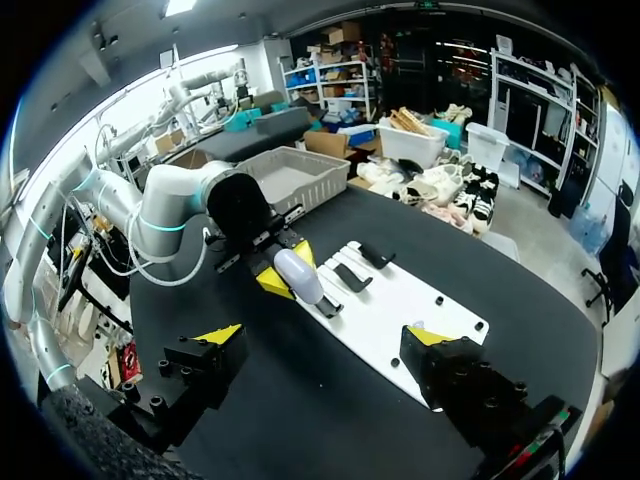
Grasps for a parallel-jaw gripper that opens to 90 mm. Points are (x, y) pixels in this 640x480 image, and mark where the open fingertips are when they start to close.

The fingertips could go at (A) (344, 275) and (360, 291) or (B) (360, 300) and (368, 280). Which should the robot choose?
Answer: B

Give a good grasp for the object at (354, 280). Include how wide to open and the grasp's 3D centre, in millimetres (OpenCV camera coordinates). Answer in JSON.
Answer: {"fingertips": [[343, 291], [360, 274]], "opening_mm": 42, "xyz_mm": [44, 52, 333]}

